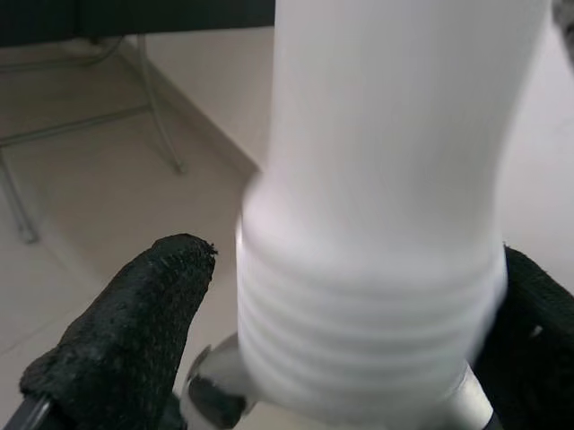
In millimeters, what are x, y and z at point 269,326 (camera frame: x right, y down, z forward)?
(-3, 19, 63)

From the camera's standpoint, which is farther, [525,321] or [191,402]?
[191,402]

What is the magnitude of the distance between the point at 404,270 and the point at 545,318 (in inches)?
1.08

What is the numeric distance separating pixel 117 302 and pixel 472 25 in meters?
0.070

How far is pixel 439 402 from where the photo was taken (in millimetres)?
63

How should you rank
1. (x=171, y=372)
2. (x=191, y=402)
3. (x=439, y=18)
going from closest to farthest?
1. (x=439, y=18)
2. (x=171, y=372)
3. (x=191, y=402)

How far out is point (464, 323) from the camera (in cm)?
6.3

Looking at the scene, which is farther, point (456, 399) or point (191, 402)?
point (191, 402)

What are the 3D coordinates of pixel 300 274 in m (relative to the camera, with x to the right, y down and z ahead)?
(0.002, 0.009, 0.058)

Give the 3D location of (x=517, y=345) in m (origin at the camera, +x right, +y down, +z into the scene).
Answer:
(0.041, 0.023, 0.065)

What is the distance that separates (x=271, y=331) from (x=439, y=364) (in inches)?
1.15

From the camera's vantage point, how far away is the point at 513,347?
66 millimetres

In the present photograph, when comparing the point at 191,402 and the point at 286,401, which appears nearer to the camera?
the point at 286,401

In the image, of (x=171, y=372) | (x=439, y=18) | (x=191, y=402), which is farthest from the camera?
(x=191, y=402)

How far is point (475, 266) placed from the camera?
6.2 cm

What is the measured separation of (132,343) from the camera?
0.195ft

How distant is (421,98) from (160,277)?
0.057m

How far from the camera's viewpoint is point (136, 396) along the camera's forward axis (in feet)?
0.199

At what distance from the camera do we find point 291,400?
64 mm

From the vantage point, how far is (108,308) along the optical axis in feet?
0.204

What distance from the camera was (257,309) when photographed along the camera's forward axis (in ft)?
0.209

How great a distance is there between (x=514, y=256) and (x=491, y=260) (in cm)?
1.1

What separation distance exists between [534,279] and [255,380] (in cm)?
5.5
